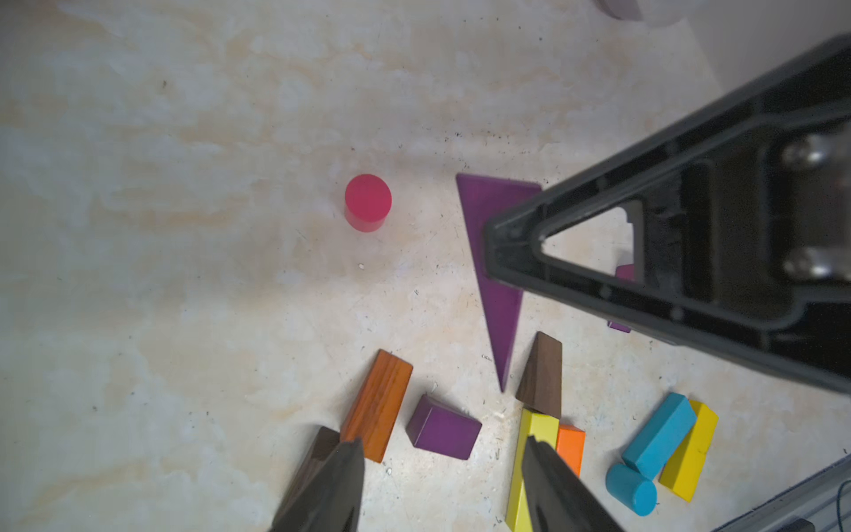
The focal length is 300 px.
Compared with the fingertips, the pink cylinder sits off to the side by 4.4 centimeters to the left.
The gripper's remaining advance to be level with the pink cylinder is 13.1 centimeters.
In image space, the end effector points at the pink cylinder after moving up.
